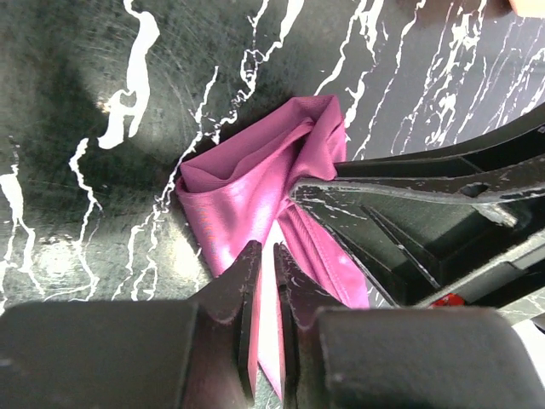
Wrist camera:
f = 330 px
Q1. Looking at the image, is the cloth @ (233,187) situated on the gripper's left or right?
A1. It's left for the cloth @ (233,187).

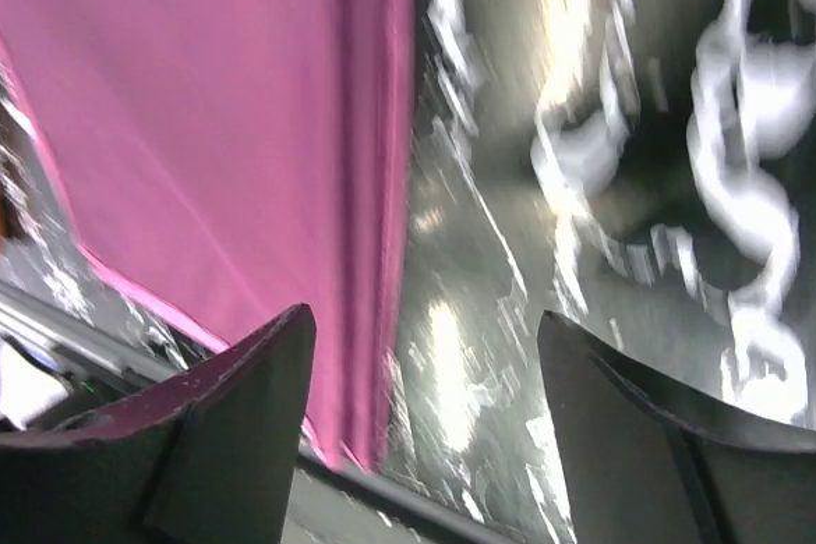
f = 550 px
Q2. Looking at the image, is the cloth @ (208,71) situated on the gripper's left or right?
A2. It's left for the cloth @ (208,71).

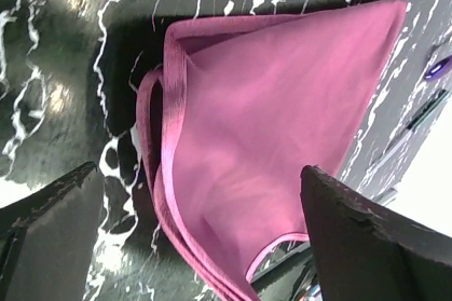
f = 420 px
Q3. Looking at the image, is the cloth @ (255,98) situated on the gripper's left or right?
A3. It's right for the cloth @ (255,98).

